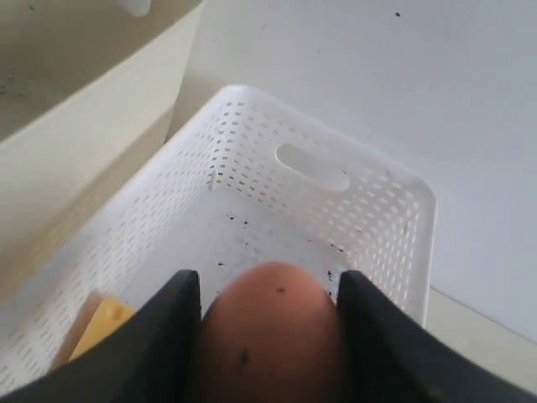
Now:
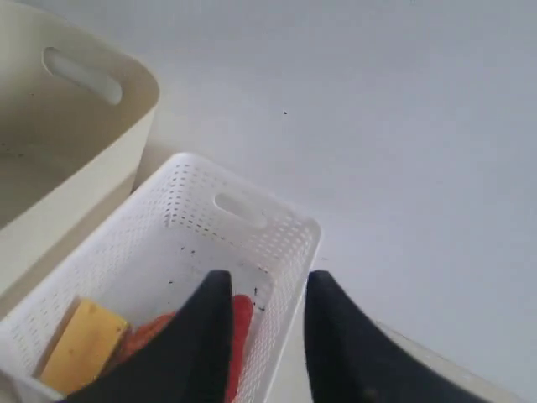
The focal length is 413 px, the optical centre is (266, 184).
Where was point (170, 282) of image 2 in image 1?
[219, 264]
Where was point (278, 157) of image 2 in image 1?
[376, 89]
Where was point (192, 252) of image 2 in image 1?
[245, 223]
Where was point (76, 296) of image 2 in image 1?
[94, 290]
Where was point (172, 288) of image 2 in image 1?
[222, 271]
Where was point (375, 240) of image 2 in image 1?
[508, 210]
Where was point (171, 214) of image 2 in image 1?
[216, 173]
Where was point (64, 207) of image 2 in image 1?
[67, 151]
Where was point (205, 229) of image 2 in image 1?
[261, 193]
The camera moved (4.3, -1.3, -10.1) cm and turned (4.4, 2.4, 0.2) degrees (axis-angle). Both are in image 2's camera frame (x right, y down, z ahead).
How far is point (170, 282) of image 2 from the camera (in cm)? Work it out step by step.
In image 1: (219, 264)
Lens distortion: small
Corrected for the turn = (219, 264) rotated by (-4.4, -2.4, -0.2) degrees = (201, 298)
Disparity in x = 201 − 170 = 31 px
Pixels from centre = 201 − 266 = -65 px
Depth = (focal length × move right − pixels from centre × move ahead) / disparity = (413 × 4.3 − (-65) × (-10.1)) / 31 = (1775.9 − 656.5) / 31 = 1119.4 / 31 = 36.1 cm
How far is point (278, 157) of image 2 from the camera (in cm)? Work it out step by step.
In image 1: (376, 89)
Lens distortion: small
Corrected for the turn = (376, 89) rotated by (-4.4, -2.4, -0.2) degrees = (356, 122)
Disparity in x = 356 − 278 = 78 px
Pixels from centre = 356 − 266 = 90 px
Depth = (focal length × move right − pixels from centre × move ahead) / disparity = (413 × 4.3 − 90 × (-10.1)) / 78 = (1775.9 − (-909)) / 78 = 2684.9 / 78 = 34.4 cm
